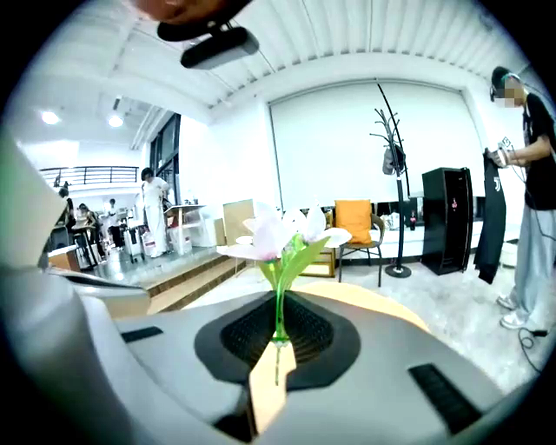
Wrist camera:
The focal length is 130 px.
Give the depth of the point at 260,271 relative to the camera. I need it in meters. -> Around 1.70 m.
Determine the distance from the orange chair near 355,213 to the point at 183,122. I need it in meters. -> Around 4.21 m.
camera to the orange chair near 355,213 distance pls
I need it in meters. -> Around 1.29 m.
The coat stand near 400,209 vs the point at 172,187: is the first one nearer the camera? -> Yes.
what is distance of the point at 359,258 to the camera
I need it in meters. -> Around 1.47 m.
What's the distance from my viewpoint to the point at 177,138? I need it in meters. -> Around 2.92 m.
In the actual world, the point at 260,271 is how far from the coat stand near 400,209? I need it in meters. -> Around 1.80 m.
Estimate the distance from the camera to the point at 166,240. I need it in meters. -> Around 1.97 m.
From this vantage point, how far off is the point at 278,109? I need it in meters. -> Around 1.71 m.
